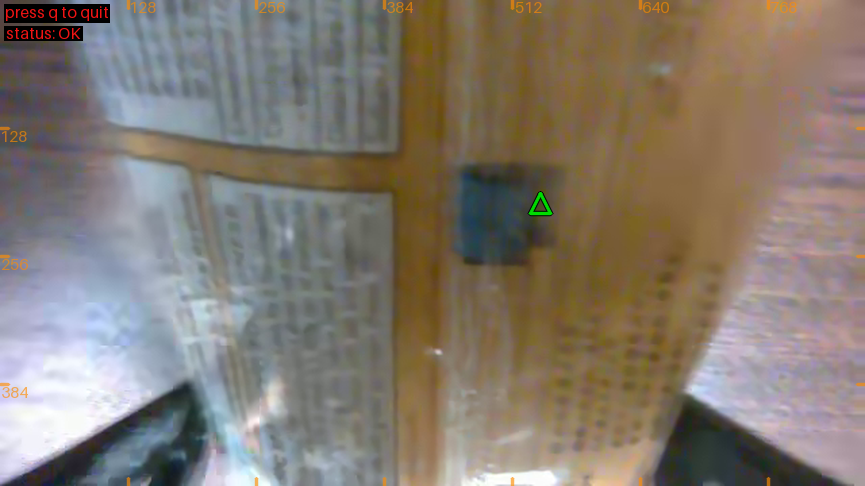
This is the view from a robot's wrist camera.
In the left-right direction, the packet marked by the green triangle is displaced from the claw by 0.01 metres right.
